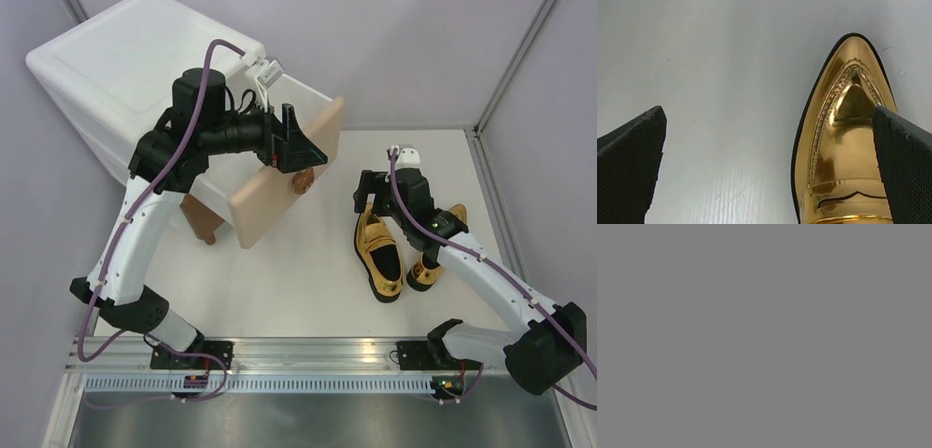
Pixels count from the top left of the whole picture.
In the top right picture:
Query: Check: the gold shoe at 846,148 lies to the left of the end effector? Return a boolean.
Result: false
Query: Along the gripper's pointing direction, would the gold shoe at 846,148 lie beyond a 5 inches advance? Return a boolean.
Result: false
